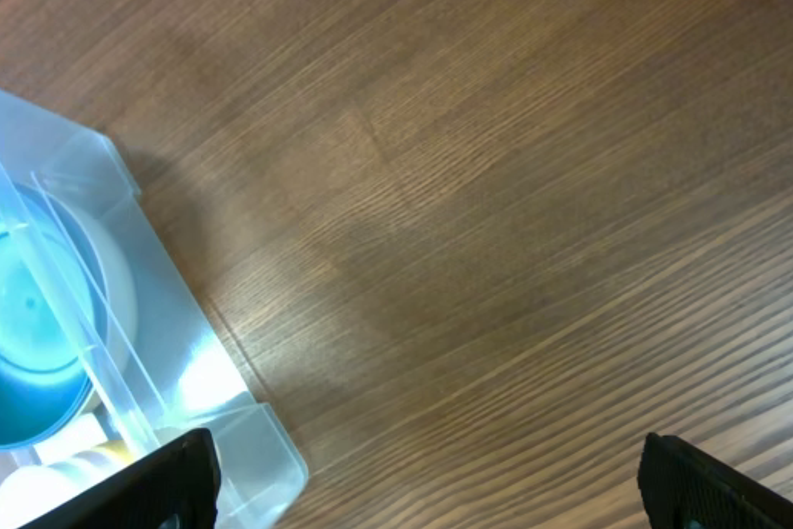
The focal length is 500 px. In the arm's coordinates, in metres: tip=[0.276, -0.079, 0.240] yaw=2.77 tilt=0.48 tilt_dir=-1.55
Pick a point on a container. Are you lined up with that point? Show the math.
Container: pixel (45, 166)
Going straight down, the gripper lands at: (514, 328)
Gap right in the image ≈ -0.298 m
Gap up in the image ≈ 0.106 m
Image right, in the arm's axes = (cos(yaw), sin(yaw)) = (cos(2.77), sin(2.77)) = (-0.932, 0.363)
Image up, in the arm's axes = (-sin(yaw), cos(yaw)) = (-0.363, -0.932)
Move = gap right × image right + gap up × image up = -0.298 × (-0.932, 0.363) + 0.106 × (-0.363, -0.932) = (0.239, -0.207) m
Goal = tip + move = (0.276, -0.079) + (0.239, -0.207) = (0.515, -0.286) m
Length of the move = √(0.239² + (-0.207)²) = 0.316 m
Lined up (within 0.02 m)? 0.316 ≥ 0.02, so no
